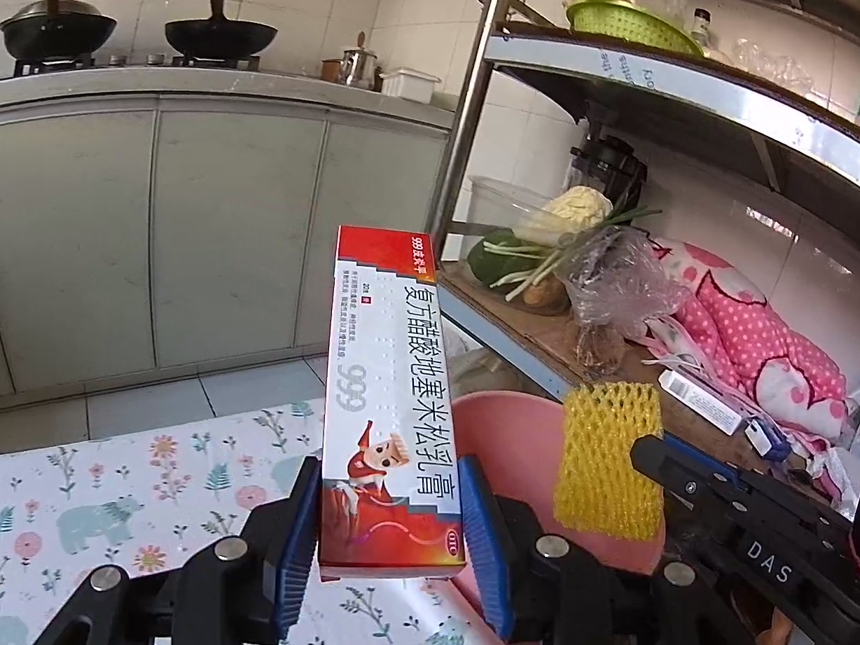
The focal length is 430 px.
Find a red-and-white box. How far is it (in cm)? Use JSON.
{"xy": [390, 479], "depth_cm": 11.4}
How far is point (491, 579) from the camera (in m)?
0.076
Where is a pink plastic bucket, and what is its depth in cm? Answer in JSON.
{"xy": [515, 432], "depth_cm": 41.6}
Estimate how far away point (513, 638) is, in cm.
6.4
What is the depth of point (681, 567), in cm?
6.4
